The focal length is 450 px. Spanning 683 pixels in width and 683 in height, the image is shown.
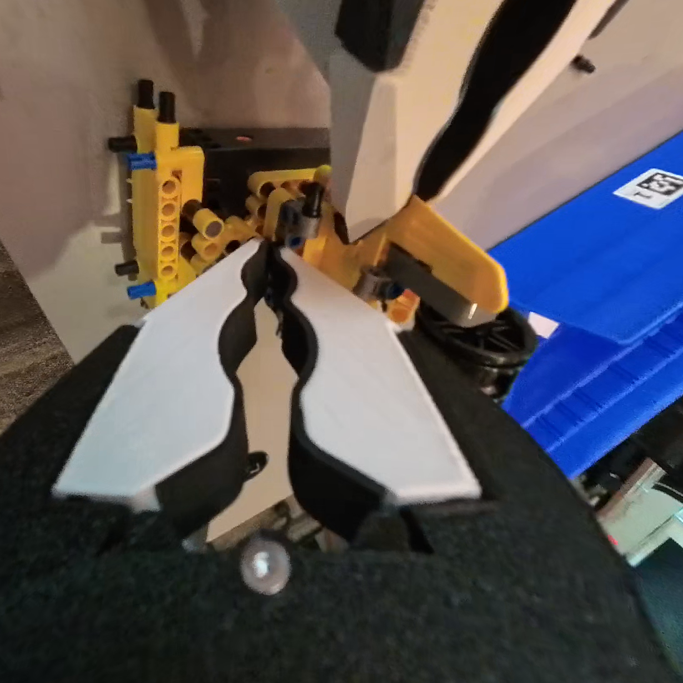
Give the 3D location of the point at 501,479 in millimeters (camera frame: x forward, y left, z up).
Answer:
(74, -22, -19)

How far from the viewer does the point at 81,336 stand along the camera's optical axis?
18.2cm

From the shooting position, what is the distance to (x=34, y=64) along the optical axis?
0.370 ft

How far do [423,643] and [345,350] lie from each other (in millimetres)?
50

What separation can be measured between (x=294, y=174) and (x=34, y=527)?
0.13 metres

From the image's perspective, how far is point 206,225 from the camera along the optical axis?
0.461 ft

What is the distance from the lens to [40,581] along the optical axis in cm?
5.3

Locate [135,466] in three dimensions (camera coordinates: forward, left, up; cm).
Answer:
(6.6, 3.2, -1.8)

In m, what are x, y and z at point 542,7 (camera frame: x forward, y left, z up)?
(0.089, -0.040, 0.068)

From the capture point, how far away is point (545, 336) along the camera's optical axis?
458mm

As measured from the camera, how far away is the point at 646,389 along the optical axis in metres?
0.46

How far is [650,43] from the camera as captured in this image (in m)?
0.28

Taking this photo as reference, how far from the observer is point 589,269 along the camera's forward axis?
29.3cm

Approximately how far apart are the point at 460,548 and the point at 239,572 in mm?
29

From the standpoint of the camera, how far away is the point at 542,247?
0.31 metres
